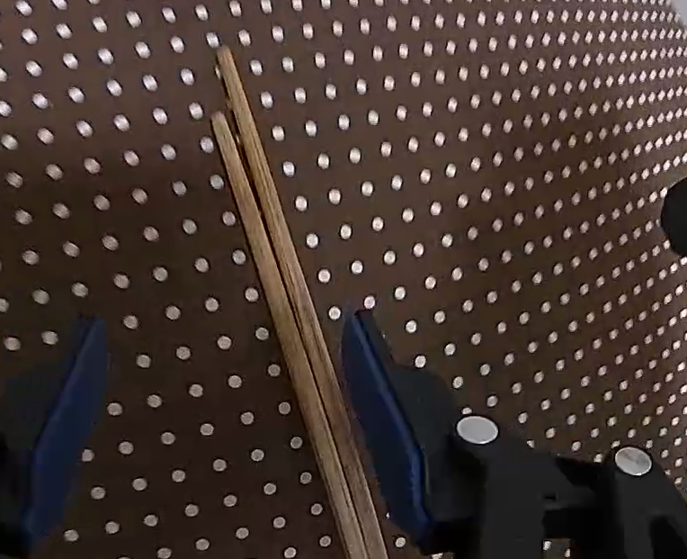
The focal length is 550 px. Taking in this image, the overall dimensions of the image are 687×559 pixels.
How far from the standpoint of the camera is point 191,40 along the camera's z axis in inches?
6.21

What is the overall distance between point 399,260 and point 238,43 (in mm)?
86

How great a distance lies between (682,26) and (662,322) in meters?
0.194

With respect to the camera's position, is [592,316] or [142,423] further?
[592,316]

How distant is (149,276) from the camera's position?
0.146 meters

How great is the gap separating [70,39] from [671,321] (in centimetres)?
27.6

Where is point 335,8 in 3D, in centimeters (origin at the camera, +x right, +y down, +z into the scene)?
(0.0, -9.5, 18.0)

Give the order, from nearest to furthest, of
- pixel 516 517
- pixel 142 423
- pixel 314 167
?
pixel 516 517 < pixel 142 423 < pixel 314 167

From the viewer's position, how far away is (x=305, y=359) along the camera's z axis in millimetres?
158

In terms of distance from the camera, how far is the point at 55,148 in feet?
0.454

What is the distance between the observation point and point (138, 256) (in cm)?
14.5

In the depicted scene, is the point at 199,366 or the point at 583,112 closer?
the point at 199,366

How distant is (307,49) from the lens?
173mm

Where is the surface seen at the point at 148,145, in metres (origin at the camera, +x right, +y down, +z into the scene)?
(-0.056, -0.038, 0.149)

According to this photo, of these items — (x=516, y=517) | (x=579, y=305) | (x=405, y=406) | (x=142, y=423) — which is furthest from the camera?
(x=579, y=305)

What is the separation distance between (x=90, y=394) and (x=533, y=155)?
17.8cm

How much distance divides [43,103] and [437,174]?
130 mm

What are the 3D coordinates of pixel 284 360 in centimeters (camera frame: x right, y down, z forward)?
(-1.6, 2.3, 15.8)

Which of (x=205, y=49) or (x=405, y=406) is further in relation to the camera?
(x=205, y=49)

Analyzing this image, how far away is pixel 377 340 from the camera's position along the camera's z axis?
11.0 centimetres

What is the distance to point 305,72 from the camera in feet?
0.564

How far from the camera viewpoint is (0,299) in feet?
0.424

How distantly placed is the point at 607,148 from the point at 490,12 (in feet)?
0.262
